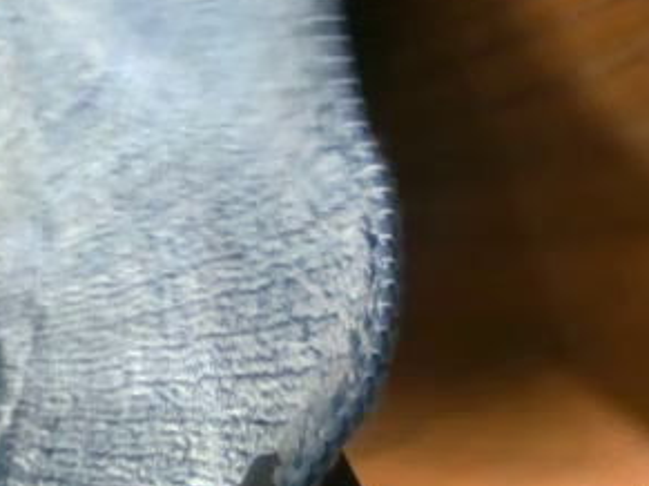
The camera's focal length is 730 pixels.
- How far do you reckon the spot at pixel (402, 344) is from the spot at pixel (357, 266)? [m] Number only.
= 0.016
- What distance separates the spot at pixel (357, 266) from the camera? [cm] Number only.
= 11.9
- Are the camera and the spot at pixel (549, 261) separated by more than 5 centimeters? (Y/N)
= Y.
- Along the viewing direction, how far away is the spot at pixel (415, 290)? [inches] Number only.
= 4.7
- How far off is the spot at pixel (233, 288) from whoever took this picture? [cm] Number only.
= 14.0
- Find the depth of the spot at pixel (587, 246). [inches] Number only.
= 3.8
